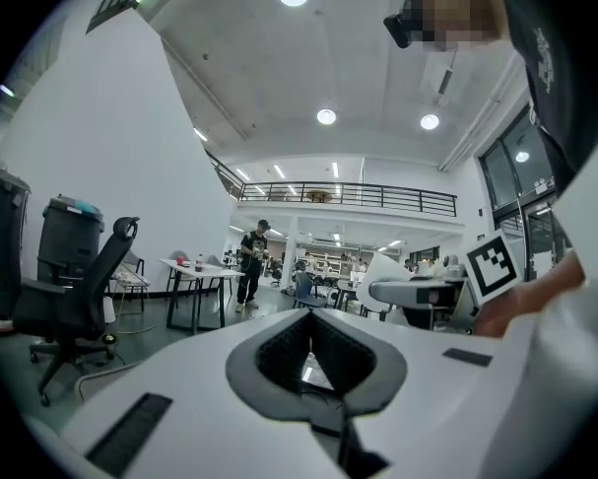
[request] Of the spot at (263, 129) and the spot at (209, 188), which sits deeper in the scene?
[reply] the spot at (263, 129)
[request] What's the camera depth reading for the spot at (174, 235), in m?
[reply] roughly 2.00 meters
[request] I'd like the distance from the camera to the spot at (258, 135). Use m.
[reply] roughly 5.38 meters
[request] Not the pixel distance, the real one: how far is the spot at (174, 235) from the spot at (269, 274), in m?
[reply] roughly 5.79 meters
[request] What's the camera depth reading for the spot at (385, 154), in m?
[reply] roughly 4.20 meters
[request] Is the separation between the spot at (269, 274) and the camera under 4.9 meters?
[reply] no
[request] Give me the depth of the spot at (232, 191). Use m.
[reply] roughly 5.22 meters
